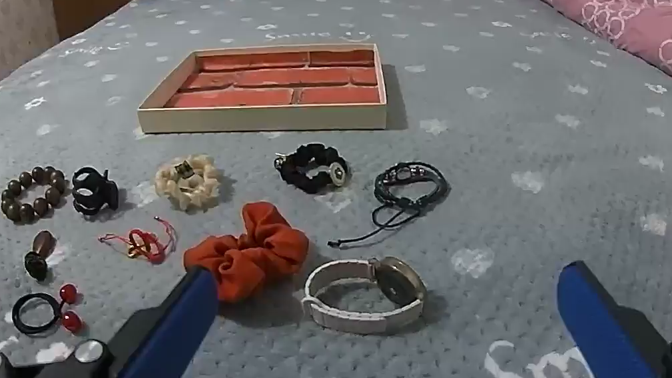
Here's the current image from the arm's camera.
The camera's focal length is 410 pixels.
**Question:** Which side of the scrunchie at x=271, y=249, right or left as the camera sees it, would you poke so that it slides farther from the watch?
**Answer:** right

**Question:** Seen from in front of a backlit sign showing this photo, does the watch appear to the right or left of the scrunchie?
**Answer:** right

